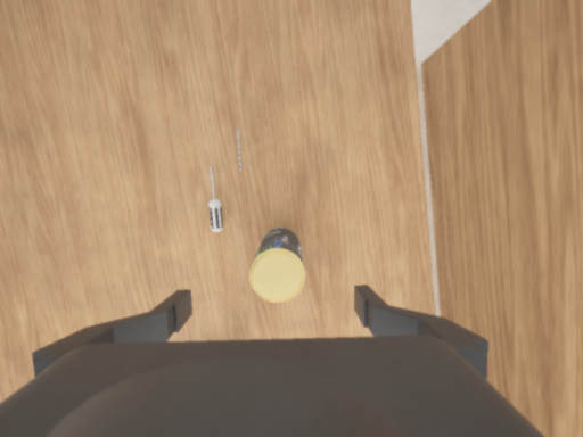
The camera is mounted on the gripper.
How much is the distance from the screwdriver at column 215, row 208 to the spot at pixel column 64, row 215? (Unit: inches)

8.3 in.

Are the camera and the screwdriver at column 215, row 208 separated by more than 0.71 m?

Nope.

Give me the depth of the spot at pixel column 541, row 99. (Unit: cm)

54.1 cm.

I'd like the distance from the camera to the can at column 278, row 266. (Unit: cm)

26.9 cm.

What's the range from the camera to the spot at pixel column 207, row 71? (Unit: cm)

37.4 cm.

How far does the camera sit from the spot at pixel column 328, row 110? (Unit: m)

0.382 m.

